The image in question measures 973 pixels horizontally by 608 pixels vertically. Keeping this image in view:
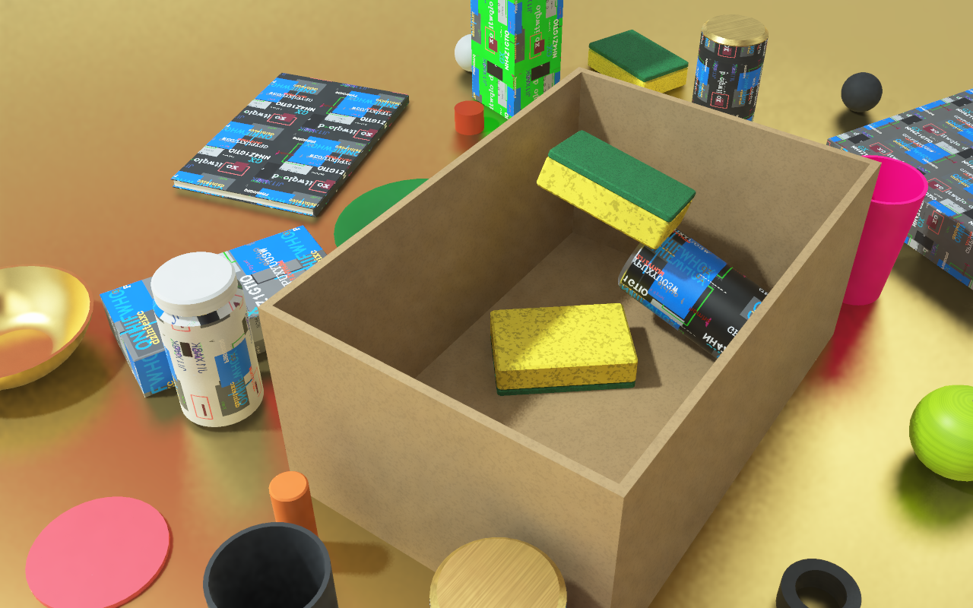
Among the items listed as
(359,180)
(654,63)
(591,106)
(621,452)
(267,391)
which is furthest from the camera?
(654,63)

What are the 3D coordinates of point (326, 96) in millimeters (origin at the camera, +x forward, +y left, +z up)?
(1166, 179, 232)

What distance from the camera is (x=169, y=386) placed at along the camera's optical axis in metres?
0.830

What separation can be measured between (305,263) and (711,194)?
346 mm

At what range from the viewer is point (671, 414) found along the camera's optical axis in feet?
2.631

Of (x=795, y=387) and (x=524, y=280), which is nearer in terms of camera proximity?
(x=795, y=387)

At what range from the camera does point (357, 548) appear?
71.3cm

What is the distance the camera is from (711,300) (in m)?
0.799

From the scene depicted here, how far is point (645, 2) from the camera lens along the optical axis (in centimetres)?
137.0

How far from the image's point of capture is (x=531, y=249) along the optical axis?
923mm

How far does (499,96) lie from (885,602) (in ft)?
2.204

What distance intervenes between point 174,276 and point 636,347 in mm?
370

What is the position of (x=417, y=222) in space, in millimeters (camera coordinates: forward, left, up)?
(750, 50, 59)

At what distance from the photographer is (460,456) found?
0.601 meters

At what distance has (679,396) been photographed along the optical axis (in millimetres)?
817

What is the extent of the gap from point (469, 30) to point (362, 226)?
17.30 inches
